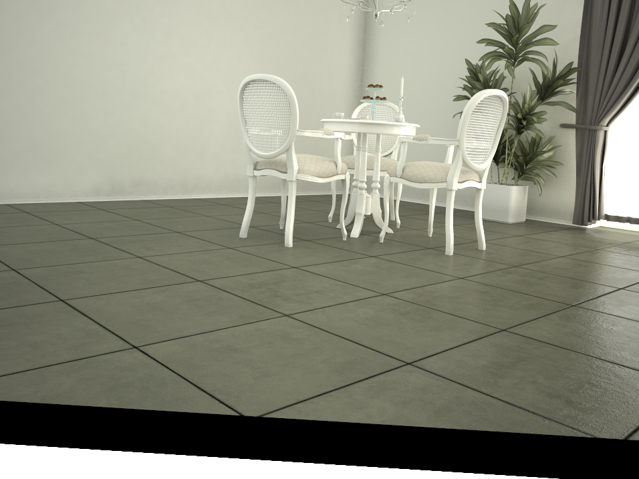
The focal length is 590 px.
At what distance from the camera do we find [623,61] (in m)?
4.95

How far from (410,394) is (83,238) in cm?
256

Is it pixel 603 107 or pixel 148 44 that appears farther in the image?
pixel 148 44

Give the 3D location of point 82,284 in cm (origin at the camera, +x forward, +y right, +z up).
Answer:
(256, -102, -19)

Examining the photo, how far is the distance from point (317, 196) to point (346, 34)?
6.87 feet

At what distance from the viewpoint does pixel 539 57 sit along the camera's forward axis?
5.78 m

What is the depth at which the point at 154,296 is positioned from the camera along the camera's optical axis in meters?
2.45

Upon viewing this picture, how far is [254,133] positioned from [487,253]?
1.71m

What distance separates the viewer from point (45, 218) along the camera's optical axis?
167 inches

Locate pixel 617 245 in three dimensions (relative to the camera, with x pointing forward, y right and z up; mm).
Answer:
(4602, 2300, -43)

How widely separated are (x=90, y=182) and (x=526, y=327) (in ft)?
13.8

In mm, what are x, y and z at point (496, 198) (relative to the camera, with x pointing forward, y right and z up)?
(5623, 1684, 389)

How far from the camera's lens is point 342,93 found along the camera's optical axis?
730cm

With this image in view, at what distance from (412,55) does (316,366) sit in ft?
19.0

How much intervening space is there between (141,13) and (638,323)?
4784 millimetres

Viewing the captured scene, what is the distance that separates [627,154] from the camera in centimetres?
523

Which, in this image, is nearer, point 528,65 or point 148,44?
point 148,44

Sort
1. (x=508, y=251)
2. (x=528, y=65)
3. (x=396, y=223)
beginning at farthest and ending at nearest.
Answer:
(x=528, y=65) > (x=396, y=223) > (x=508, y=251)

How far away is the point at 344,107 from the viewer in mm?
7362

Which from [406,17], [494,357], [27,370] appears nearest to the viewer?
[27,370]

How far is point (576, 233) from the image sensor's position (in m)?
5.15

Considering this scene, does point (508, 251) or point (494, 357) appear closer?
point (494, 357)

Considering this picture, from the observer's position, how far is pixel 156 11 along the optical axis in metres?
5.42
